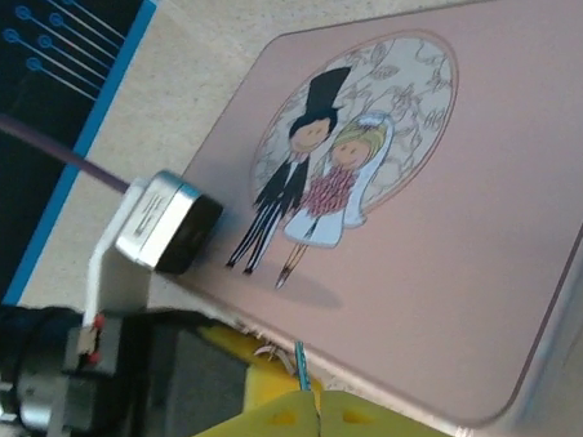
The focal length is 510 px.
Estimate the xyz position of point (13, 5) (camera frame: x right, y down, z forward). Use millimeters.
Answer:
(-380, -291, 708)

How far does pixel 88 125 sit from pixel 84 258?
0.273 metres

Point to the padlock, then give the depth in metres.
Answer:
(267, 352), 0.220 metres

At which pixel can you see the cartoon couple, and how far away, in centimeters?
[329, 159], 22.8 centimeters

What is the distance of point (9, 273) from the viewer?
0.746 m

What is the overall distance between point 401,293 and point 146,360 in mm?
113

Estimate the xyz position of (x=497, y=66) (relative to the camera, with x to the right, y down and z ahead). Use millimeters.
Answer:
(79, -58, 191)

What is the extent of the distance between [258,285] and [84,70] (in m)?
0.690

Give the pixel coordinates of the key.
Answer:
[302, 364]

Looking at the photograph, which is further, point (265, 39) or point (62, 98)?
point (62, 98)

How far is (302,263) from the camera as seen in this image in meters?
0.208

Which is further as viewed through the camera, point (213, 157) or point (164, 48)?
point (164, 48)

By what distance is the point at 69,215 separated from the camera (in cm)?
67.5

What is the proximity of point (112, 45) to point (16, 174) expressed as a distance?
0.816ft

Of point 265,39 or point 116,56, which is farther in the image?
point 116,56

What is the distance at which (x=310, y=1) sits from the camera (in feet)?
1.614

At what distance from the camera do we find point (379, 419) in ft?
0.253

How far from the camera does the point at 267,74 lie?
11.77 inches

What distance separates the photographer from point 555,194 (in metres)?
0.153

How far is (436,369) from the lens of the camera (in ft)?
0.497
